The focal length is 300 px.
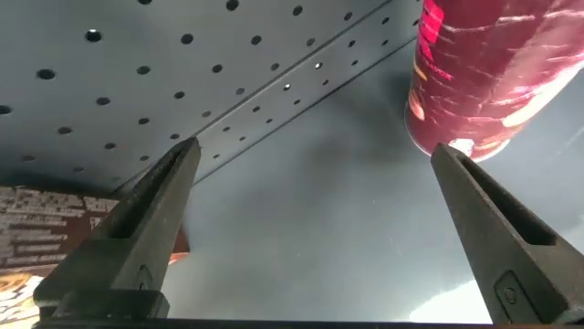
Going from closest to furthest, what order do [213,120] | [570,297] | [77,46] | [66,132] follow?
[570,297] → [77,46] → [66,132] → [213,120]

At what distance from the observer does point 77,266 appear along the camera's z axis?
7.1 centimetres

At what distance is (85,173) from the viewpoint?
0.596ft

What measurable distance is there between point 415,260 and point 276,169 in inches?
4.57

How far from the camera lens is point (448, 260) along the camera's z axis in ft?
0.626

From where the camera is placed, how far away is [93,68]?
0.131 m

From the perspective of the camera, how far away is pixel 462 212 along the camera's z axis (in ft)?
0.345

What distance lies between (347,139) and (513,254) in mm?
153

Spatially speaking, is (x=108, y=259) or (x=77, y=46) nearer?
(x=108, y=259)

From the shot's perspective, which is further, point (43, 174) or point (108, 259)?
point (43, 174)

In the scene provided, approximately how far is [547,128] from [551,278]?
6.56 inches

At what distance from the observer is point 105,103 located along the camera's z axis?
0.149 meters

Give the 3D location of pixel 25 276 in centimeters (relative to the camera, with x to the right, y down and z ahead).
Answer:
(-11.5, 4.7, 13.1)

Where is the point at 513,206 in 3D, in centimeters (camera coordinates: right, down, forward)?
(6.6, 1.1, 9.0)

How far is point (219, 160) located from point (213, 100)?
2.73 inches

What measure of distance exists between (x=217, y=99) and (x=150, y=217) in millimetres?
111

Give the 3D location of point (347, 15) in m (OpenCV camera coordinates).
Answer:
(0.032, -0.088, 0.175)

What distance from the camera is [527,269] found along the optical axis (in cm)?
7.5

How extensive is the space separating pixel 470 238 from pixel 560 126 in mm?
149

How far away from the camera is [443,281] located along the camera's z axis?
18.9cm

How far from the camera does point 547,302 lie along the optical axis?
69 millimetres

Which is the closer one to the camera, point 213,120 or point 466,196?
point 466,196

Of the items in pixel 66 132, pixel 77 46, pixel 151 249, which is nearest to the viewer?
pixel 151 249
